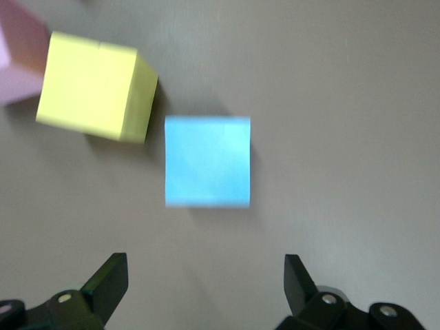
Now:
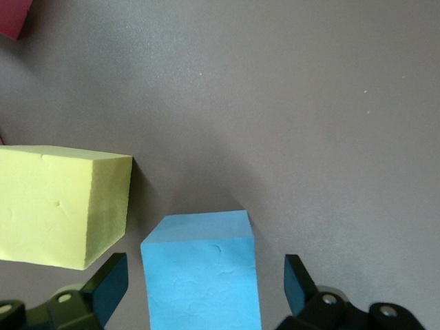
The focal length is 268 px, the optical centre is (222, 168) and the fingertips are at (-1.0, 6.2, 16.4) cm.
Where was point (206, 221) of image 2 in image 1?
[217, 119]
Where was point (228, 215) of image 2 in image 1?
[234, 119]
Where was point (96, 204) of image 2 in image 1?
[133, 92]
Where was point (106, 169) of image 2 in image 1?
[143, 70]
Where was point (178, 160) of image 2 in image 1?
[194, 84]
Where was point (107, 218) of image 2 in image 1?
[137, 112]
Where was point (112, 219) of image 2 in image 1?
[140, 117]
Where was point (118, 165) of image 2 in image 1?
[149, 75]
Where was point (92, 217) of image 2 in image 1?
[130, 100]
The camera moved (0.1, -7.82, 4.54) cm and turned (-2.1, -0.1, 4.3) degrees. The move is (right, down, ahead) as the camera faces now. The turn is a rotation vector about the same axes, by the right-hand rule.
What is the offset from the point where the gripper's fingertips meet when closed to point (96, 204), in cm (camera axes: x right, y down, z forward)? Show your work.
Same point in image 1: (133, 92)
Lens distortion: small
With the camera's turn undone = (133, 92) rotated by (2.1, 0.1, -4.3) degrees = (127, 88)
Disparity in y = 88 − 204 = -116 px
Pixels from centre = 88 − 168 = -80 px
Depth = (focal length × move down − pixels from centre × move ahead) / disparity = (268 × (-7.82) − (-80) × 4.54) / (-116) = (-2095.76 − (-363.2)) / (-116) = -1732.56 / (-116) = 14.9 cm
Right of the camera = (x − centre x) × depth / focal length = (96 − 222) × 14.9 / 268 = -7.0 cm
Down from the camera = (y − centre y) × depth / focal length = (204 − 168) × 14.9 / 268 = 2.0 cm
From the fingertips = (right, down, depth) − fingertips = (-7.0, 2.0, 14.9) − (-1.0, 6.2, 16.4) = (-6.0, -4.2, -1.5) cm
Between the fingers? no
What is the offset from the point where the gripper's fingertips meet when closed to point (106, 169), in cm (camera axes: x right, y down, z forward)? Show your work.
Same point in image 1: (143, 70)
Lens distortion: small
With the camera's turn undone = (143, 70) rotated by (2.1, 0.1, -4.3) degrees = (135, 65)
Disparity in y = 65 − 169 = -104 px
Pixels from centre = 65 − 168 = -103 px
Depth = (focal length × move down − pixels from centre × move ahead) / disparity = (268 × (-7.82) − (-103) × 4.54) / (-104) = (-2095.76 − (-467.62)) / (-104) = -1628.14 / (-104) = 15.7 cm
Right of the camera = (x − centre x) × depth / focal length = (106 − 222) × 15.7 / 268 = -6.8 cm
Down from the camera = (y − centre y) × depth / focal length = (169 − 168) × 15.7 / 268 = 0.1 cm
From the fingertips = (right, down, depth) − fingertips = (-6.8, 0.1, 15.7) − (-1.0, 6.2, 16.4) = (-5.8, -6.1, -0.7) cm
Between the fingers? no
